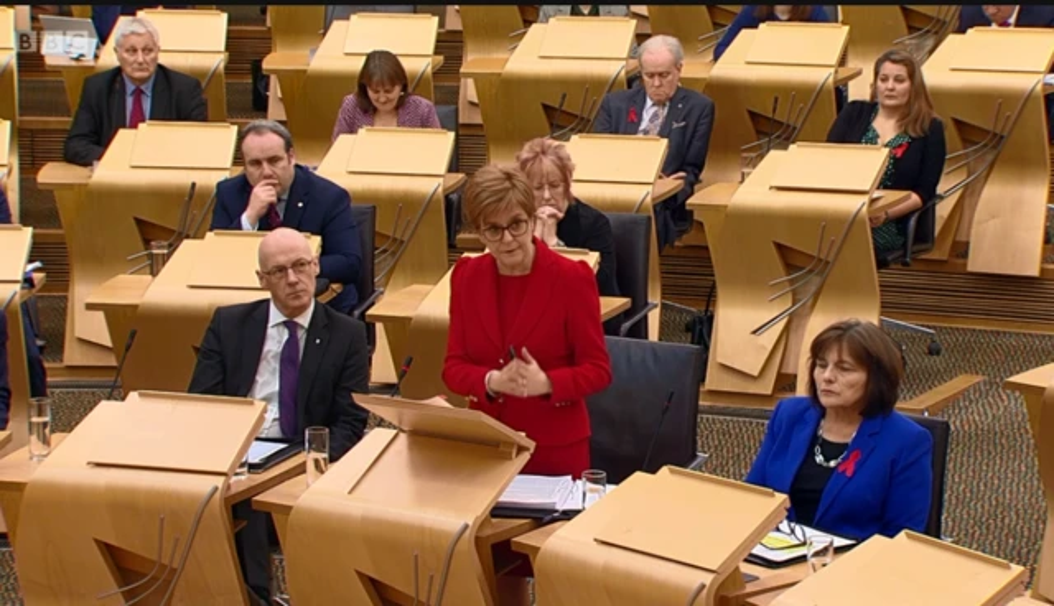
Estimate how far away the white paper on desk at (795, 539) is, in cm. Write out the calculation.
Endpoints: (755, 562), (853, 540)
True size ≈ 15.7 cm
Apparent size = sqrt((853 - 755)^2 + (562 - 540)^2) = 100 px
Focal length ≈ 3140 px
Depth = focal length * true size / apparent size = 3140 * 15.7 / 100 = 493.0 cm
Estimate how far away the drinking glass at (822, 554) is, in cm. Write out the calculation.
Endpoints: (812, 540), (812, 573)
True size ≈ 4.9 cm
Apparent size = 573 - 540 = 33 px
Depth = focal length * true size / apparent size = 3140 * 4.9 / 33 = 466.2 cm
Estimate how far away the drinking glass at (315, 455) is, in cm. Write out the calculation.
Endpoints: (309, 427), (310, 485)
True size ≈ 10.2 cm
Apparent size = sqrt((310 - 309)^2 + (485 - 427)^2) = 58 px
Depth = focal length * true size / apparent size = 3140 * 10.2 / 58 = 552.2 cm
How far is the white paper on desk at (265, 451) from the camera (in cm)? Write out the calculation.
Endpoints: (248, 464), (284, 442)
True size ≈ 7.8 cm
Apparent size = sqrt((284 - 248)^2 + (464 - 442)^2) = 42 px
Depth = focal length * true size / apparent size = 3140 * 7.8 / 42 = 583.1 cm
